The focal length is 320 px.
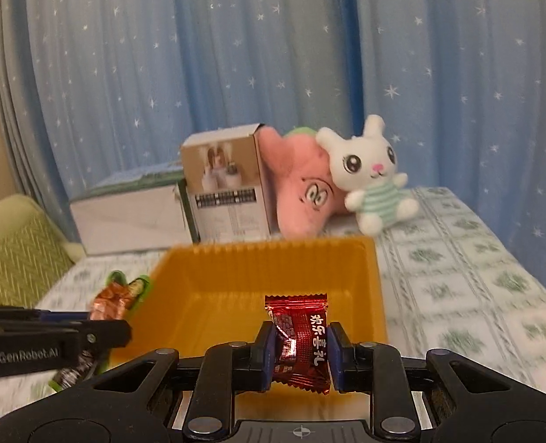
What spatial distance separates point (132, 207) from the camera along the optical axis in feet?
1.90

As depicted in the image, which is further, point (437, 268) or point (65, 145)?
point (65, 145)

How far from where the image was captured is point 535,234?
649mm

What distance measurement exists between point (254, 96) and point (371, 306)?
667mm

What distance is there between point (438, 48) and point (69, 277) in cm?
88.9

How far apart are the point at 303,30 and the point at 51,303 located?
28.43 inches

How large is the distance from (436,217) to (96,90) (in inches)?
42.97

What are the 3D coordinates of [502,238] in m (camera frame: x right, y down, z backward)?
(0.602, 0.032, -0.718)

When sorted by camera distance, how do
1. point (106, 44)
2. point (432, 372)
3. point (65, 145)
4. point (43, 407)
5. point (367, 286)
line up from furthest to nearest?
point (65, 145) → point (106, 44) → point (367, 286) → point (432, 372) → point (43, 407)

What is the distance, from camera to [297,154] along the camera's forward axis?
0.55 m

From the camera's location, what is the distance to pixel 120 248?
0.62 meters

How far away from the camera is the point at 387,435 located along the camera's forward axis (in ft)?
0.16

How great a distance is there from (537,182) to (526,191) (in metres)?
0.04

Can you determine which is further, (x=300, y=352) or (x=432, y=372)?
(x=300, y=352)

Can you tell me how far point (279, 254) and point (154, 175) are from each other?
1.181 ft

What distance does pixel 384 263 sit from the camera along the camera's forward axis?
44.5cm

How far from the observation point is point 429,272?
0.41 m

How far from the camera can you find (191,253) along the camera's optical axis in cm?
43.3

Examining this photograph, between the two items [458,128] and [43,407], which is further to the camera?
[458,128]

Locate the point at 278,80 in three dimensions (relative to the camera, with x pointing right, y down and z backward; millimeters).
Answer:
(8, -344, -753)

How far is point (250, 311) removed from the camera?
0.40m

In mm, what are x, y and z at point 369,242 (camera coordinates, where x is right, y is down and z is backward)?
(113, 24, -372)

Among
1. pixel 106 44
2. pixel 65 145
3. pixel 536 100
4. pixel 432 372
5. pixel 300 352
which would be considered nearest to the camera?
pixel 432 372
